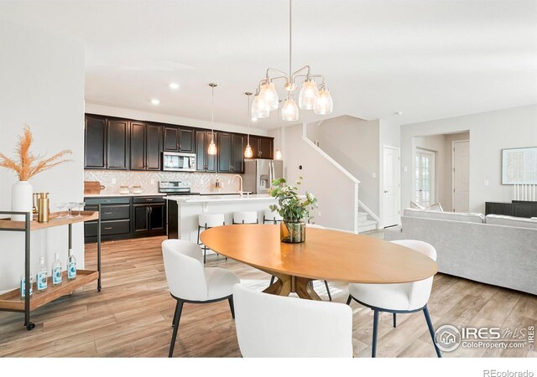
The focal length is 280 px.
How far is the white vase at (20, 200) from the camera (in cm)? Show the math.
Endpoints: (22, 181), (21, 221)
Physical size ≈ 33.4 cm
Size in the image = sqrt((22 - 21)^2 + (221 - 181)^2) = 40 px
Depth = focal length * physical size / size in the image = 280 * 33.4 / 40 = 233.8 cm
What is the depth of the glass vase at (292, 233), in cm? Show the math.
Endpoints: (279, 232), (305, 232)
Physical size ≈ 17.1 cm
Size in the image = 305 - 279 = 26 px
Depth = focal length * physical size / size in the image = 280 * 17.1 / 26 = 184.2 cm
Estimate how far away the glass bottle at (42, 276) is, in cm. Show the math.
Endpoints: (42, 256), (42, 291)
Physical size ≈ 29.9 cm
Size in the image = 291 - 256 = 35 px
Depth = focal length * physical size / size in the image = 280 * 29.9 / 35 = 239.2 cm
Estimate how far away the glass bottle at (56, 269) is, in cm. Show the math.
Endpoints: (56, 253), (56, 285)
Physical size ≈ 29.3 cm
Size in the image = 285 - 253 = 32 px
Depth = focal length * physical size / size in the image = 280 * 29.3 / 32 = 256.4 cm
